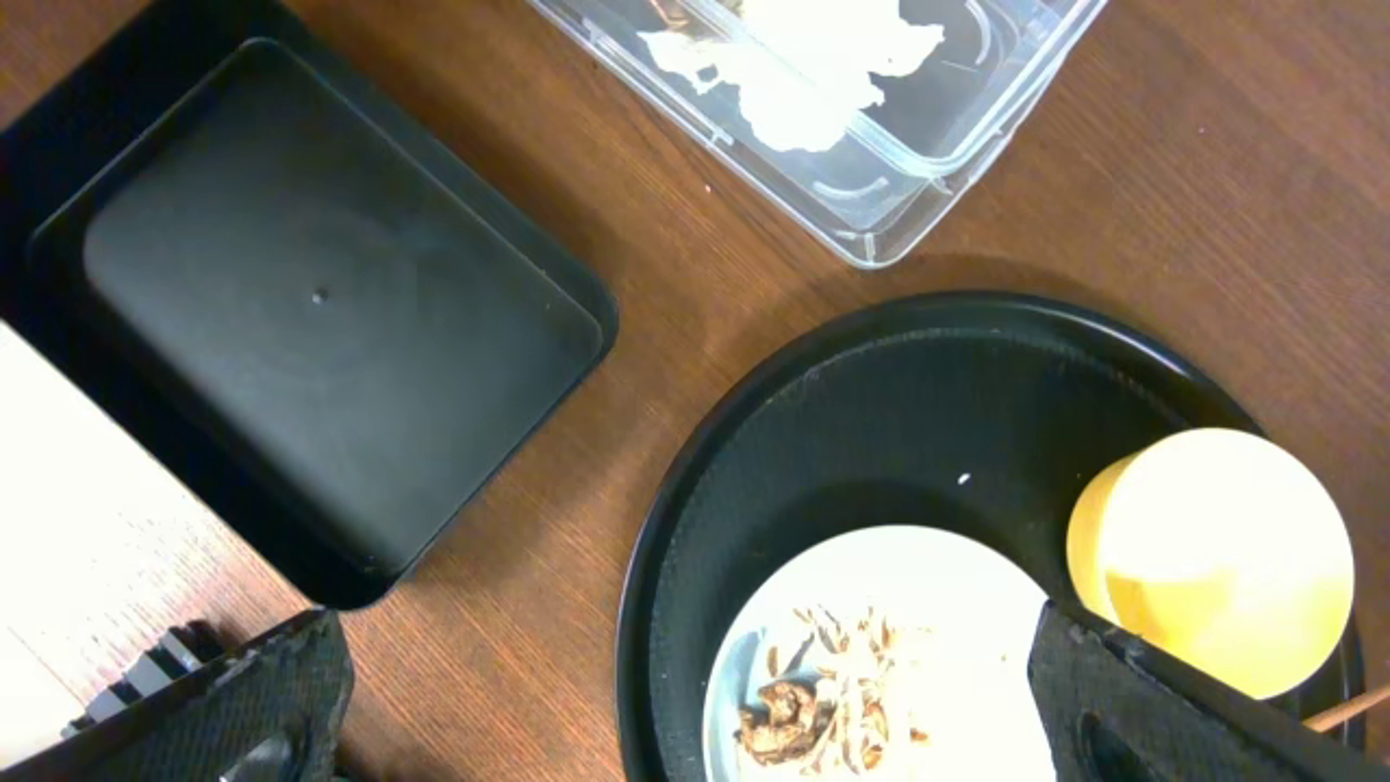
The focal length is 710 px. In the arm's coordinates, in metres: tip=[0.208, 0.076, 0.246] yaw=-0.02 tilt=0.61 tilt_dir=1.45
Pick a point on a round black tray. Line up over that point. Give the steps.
Round black tray: pixel (869, 424)
Going straight down, the gripper lands at: (656, 539)
Gap right in the picture ≈ 0.108 m
Gap up in the picture ≈ 0.058 m
Picture right, in the arm's axes = (cos(yaw), sin(yaw)) = (cos(-0.02), sin(-0.02)) = (1.000, -0.020)
Picture up, in the arm's axes = (-sin(yaw), cos(yaw)) = (0.020, 1.000)
Move = gap right · picture right + gap up · picture up = 0.108 · (1.000, -0.020) + 0.058 · (0.020, 1.000) = (0.109, 0.056) m
Target = tip + move = (0.208, 0.076) + (0.109, 0.056) = (0.317, 0.132) m
Distance to move = √(0.109² + 0.056²) = 0.123 m
Lined up before the move (within 0.02 m)? 0.123 ≥ 0.02, so no
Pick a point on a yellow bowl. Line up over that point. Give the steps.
Yellow bowl: pixel (1217, 552)
Going straight down, the gripper lands at: (656, 539)
Gap right in the picture ≈ 0.281 m
Gap up in the picture ≈ -0.005 m
Picture right, in the arm's axes = (cos(yaw), sin(yaw)) = (cos(-0.02), sin(-0.02)) = (1.000, -0.020)
Picture up, in the arm's axes = (-sin(yaw), cos(yaw)) = (0.020, 1.000)
Move = gap right · picture right + gap up · picture up = 0.281 · (1.000, -0.020) + (-0.005) · (0.020, 1.000) = (0.281, -0.011) m
Target = tip + move = (0.208, 0.076) + (0.281, -0.011) = (0.489, 0.065) m
Distance to move = √(0.281² + (-0.011)²) = 0.281 m
Lined up before the move (within 0.02 m)? 0.281 ≥ 0.02, so no
